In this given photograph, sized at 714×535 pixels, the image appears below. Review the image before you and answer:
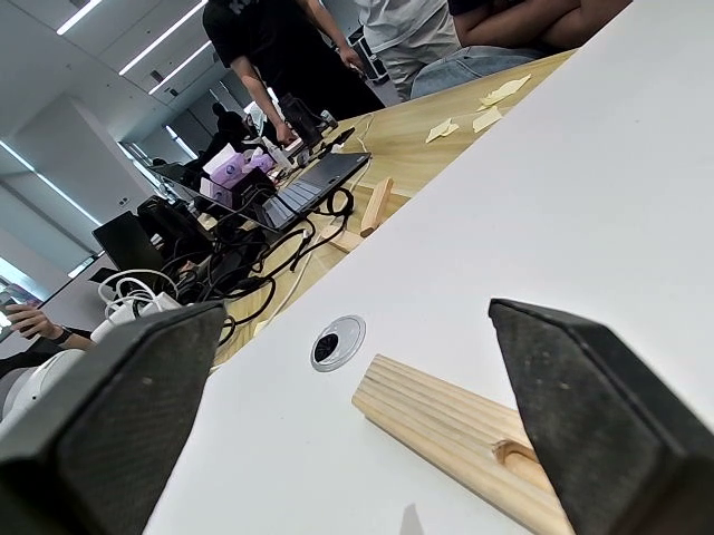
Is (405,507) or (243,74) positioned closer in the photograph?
(405,507)

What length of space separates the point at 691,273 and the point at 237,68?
200.3 centimetres

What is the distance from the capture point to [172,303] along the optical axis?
0.509 m

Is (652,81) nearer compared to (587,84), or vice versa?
(652,81)

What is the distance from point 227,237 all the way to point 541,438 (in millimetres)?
804

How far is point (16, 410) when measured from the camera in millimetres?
472

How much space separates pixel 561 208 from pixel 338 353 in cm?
20.1

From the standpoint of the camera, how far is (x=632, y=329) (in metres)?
0.161

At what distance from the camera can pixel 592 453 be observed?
60 millimetres

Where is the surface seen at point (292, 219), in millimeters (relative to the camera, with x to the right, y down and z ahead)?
(-126, -137, 674)

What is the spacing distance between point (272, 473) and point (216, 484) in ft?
0.193

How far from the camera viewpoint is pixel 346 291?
34.6 centimetres

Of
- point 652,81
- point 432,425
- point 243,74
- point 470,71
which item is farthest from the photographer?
point 243,74

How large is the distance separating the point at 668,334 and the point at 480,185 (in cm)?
22.1

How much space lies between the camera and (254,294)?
0.533 metres

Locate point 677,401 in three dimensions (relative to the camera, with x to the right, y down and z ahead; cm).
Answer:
(4.9, 1.8, 5.2)

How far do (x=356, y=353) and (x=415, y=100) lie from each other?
738 millimetres

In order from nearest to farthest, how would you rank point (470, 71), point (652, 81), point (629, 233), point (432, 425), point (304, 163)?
point (432, 425), point (629, 233), point (652, 81), point (470, 71), point (304, 163)

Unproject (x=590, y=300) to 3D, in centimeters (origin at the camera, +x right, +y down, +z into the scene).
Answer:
(12.7, 0.7, 18.4)

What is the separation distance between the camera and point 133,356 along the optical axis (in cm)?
6.3

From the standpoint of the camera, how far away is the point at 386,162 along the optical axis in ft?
1.955

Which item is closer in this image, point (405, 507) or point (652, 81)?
point (405, 507)

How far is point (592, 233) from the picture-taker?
0.214m
